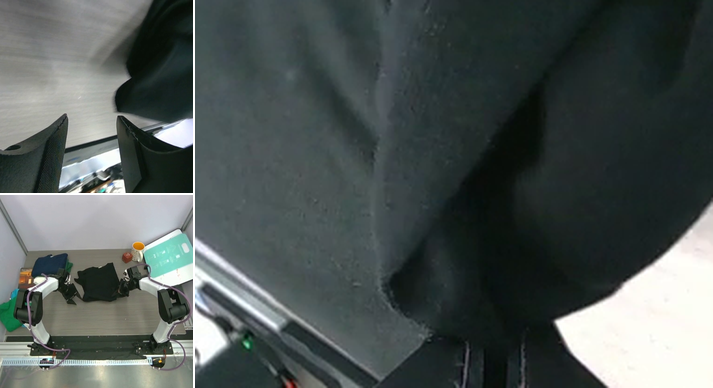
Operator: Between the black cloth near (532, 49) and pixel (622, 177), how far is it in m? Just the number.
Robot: 0.024
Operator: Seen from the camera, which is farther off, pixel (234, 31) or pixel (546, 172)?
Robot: pixel (234, 31)
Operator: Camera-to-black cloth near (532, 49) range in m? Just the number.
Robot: 0.108
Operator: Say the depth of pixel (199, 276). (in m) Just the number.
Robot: 0.665
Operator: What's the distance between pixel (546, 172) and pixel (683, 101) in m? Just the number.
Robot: 0.024
